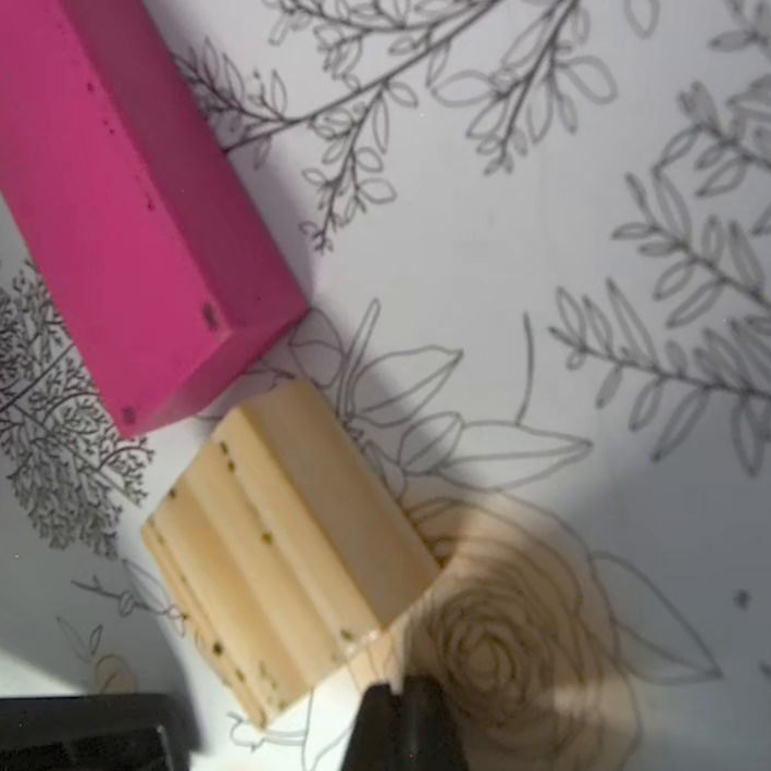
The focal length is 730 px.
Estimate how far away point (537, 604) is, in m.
0.086
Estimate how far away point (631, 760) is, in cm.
8.2
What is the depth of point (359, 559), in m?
0.085
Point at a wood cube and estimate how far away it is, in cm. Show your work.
Location: (293, 561)
Opposite edges: (208, 444), (352, 655)
Apparent size = sqrt((352 - 208)^2 + (655 - 444)^2) = 255 px
Real size ≈ 2.9 cm
Depth = focal length * real size / apparent size = 730 * 2.9 / 255 = 8.3 cm
